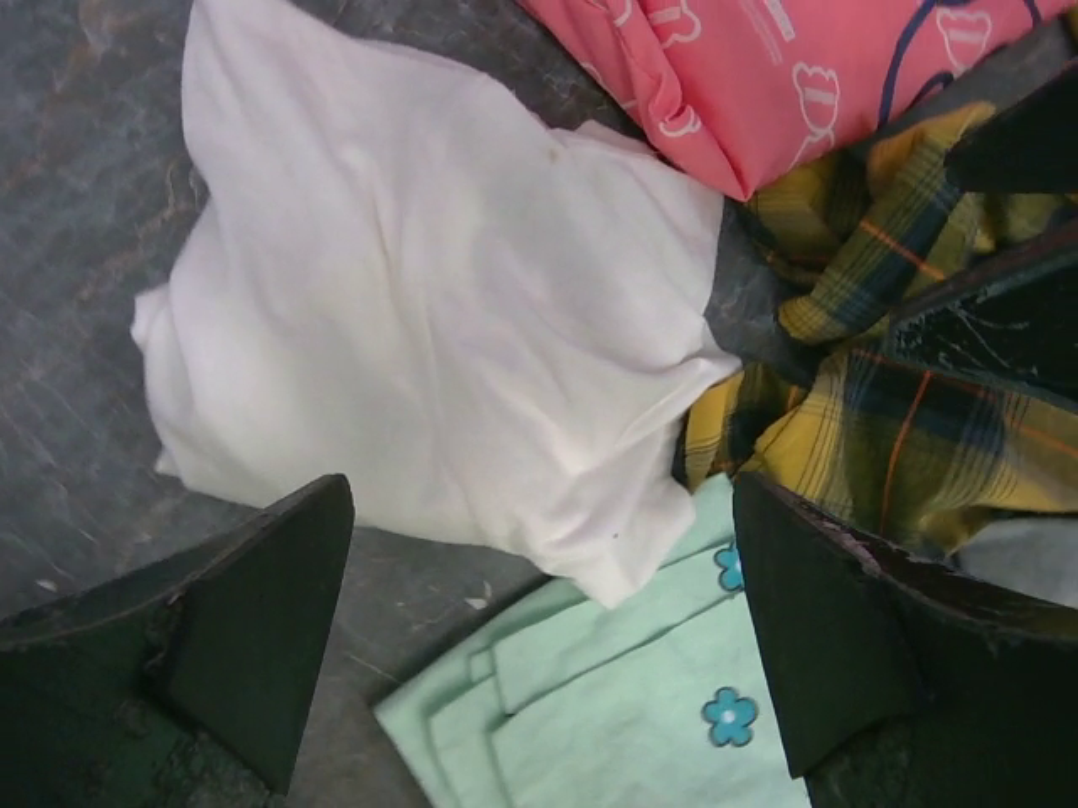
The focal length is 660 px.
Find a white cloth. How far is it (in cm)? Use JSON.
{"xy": [435, 298], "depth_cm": 23.1}
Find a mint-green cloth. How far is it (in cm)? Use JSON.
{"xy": [575, 702], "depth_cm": 26.7}
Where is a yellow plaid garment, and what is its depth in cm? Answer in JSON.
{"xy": [915, 455], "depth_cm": 27.4}
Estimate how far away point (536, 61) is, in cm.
29.6
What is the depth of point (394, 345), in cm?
22.9
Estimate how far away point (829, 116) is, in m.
0.284
